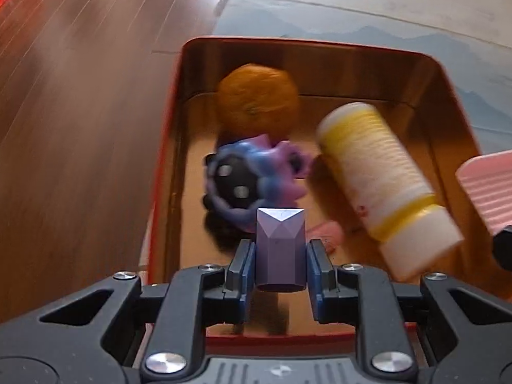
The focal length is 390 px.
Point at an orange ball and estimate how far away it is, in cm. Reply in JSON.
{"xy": [258, 99], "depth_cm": 22.3}
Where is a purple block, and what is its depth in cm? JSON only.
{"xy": [282, 244], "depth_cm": 14.3}
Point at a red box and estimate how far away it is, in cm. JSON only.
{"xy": [449, 86], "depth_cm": 24.2}
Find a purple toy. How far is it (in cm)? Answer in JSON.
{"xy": [253, 174], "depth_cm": 19.5}
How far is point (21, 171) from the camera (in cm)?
101.8
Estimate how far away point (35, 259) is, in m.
0.875
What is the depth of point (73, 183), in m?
1.024
